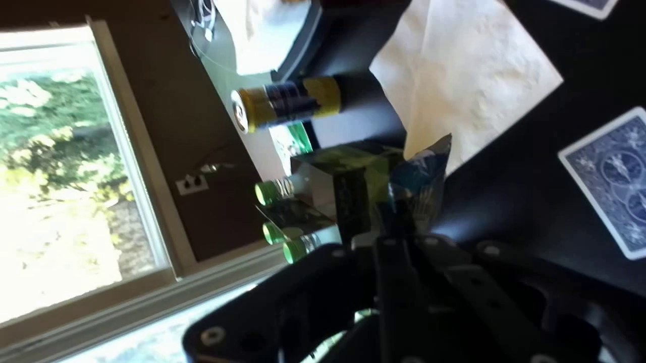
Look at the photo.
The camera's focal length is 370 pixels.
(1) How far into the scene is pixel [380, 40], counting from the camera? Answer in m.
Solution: About 0.418 meters from the camera.
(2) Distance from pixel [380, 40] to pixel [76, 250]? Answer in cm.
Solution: 147.6 centimeters
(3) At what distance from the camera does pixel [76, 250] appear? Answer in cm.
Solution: Approximately 141.3 centimeters.
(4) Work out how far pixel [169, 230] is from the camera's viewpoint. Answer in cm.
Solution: I'd say 132.7 centimeters.
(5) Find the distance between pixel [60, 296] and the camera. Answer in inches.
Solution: Estimated at 52.2 inches.
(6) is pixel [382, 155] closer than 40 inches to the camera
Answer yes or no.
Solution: Yes
